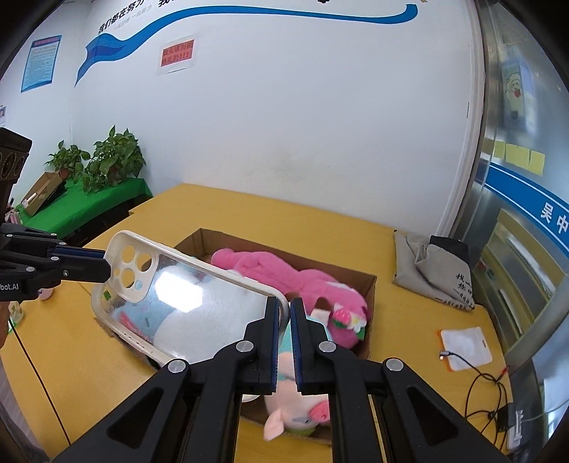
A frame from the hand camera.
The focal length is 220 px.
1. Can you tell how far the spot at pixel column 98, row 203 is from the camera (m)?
about 0.866 meters
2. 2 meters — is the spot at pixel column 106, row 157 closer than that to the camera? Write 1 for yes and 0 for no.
1
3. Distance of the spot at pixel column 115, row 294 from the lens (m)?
about 0.137 meters
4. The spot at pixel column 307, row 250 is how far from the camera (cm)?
about 65.1 centimeters
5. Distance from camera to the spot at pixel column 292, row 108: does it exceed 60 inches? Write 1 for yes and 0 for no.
0
